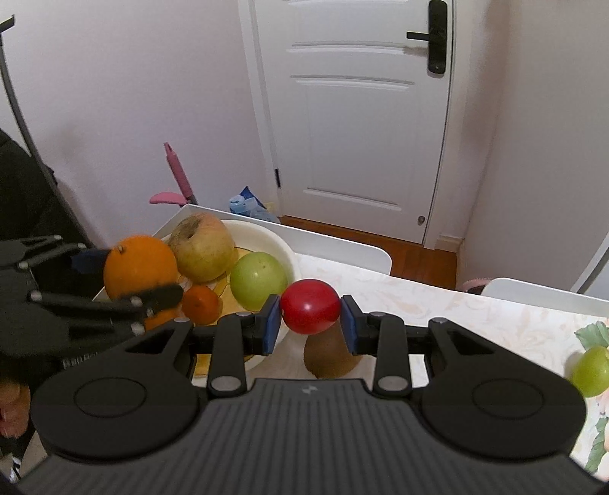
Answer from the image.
From the viewpoint of this photo, the kiwi at pixel (331, 356) is 21.1 cm away.
The vector from point (458, 163) to the kiwi at pixel (331, 356) has a length of 106.5 cm.
Of the red tomato at pixel (310, 311) and the bowl at pixel (284, 251), the camera is closer to the red tomato.
